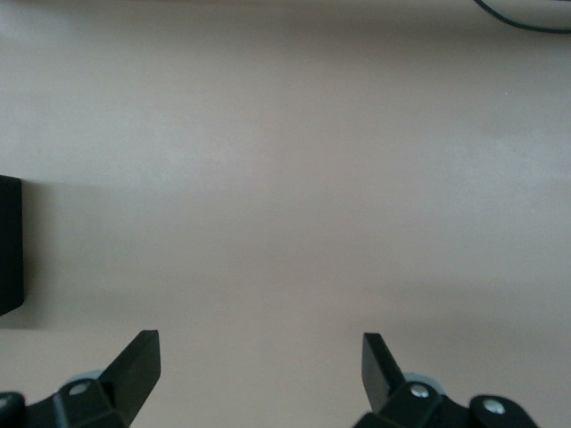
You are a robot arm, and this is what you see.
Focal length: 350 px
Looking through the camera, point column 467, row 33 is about 547 millimeters away.
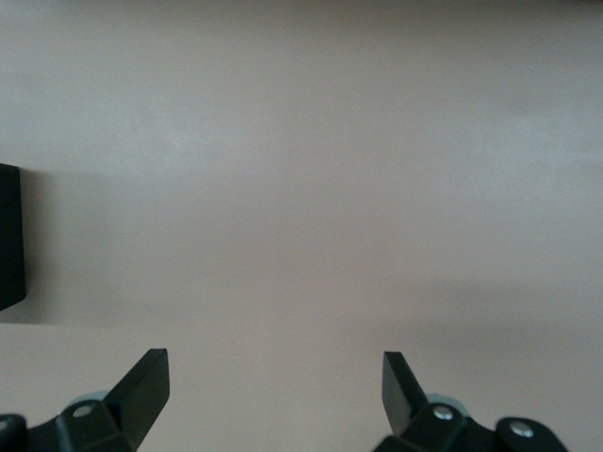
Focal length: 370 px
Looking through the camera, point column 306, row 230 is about 572 millimeters away.
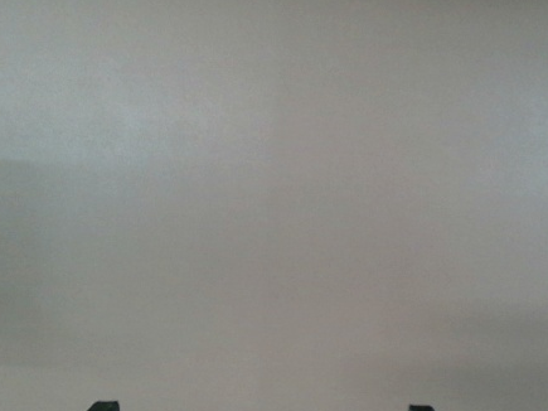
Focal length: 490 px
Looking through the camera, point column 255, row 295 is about 576 millimeters away.
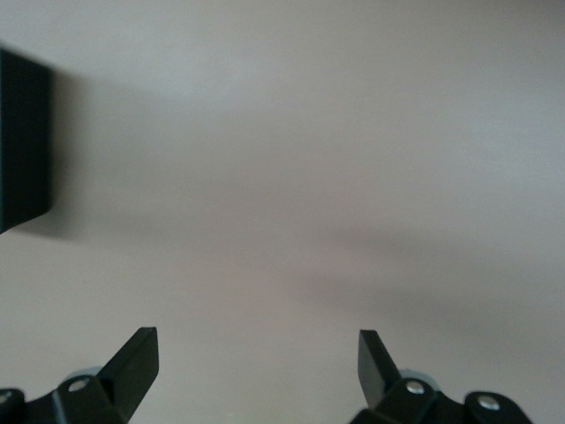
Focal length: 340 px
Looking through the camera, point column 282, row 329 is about 545 millimeters away.
